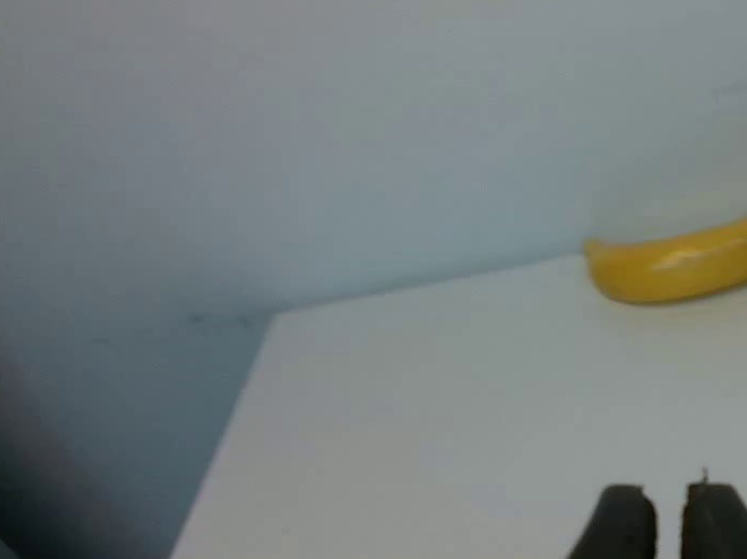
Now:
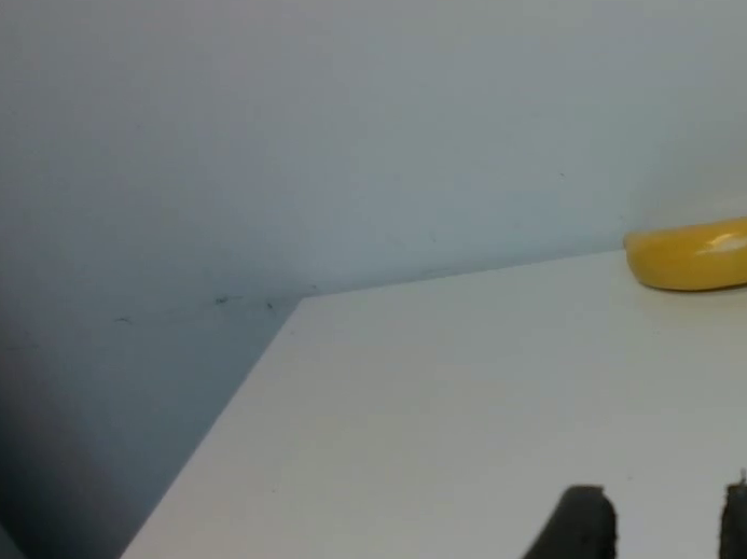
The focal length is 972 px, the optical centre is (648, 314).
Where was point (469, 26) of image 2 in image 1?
[419, 60]
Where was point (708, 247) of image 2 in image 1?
[666, 263]
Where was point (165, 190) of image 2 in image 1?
[130, 225]
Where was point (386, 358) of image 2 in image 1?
[367, 382]
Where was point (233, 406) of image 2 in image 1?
[227, 440]
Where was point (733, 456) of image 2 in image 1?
[701, 479]
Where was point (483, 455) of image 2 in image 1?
[473, 485]
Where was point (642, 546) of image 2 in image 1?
out of view
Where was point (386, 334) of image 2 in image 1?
[364, 355]
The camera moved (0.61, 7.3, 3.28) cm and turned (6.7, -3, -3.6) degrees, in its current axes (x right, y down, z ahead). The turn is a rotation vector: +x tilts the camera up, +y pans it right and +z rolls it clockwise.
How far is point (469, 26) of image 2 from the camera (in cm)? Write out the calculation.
In image 1: (419, 60)
Lens distortion: small
Without the rotation = (419, 60) rotated by (-6.7, 3, 3.6) degrees = (489, 169)
Shift in y = 169 - 26 = 143 px
Pixels from centre = 169 - 314 = -145 px
Depth = (focal length * move down - pixels from centre * move ahead) / shift = (972 * 7.3 - (-145) * 3.28) / 143 = (7095.6 - (-475.6)) / 143 = 7571.2 / 143 = 52.9 cm
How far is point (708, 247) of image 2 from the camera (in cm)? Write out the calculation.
In image 1: (666, 263)
Lens distortion: small
Without the rotation = (666, 263) rotated by (-6.7, 3, 3.6) degrees = (717, 380)
Shift in y = 380 - 247 = 133 px
Pixels from centre = 380 - 314 = 66 px
Depth = (focal length * move down - pixels from centre * move ahead) / shift = (972 * 7.3 - 66 * 3.28) / 133 = (7095.6 - 216.48) / 133 = 6879.12 / 133 = 51.7 cm
